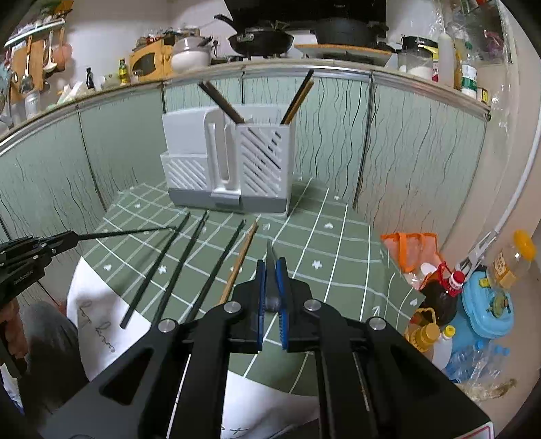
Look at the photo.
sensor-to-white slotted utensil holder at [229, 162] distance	33cm.
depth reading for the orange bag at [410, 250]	58cm.
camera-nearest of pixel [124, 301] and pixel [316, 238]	Pixel [124, 301].
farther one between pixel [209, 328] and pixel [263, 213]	Pixel [263, 213].
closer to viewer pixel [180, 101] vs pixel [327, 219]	Pixel [327, 219].
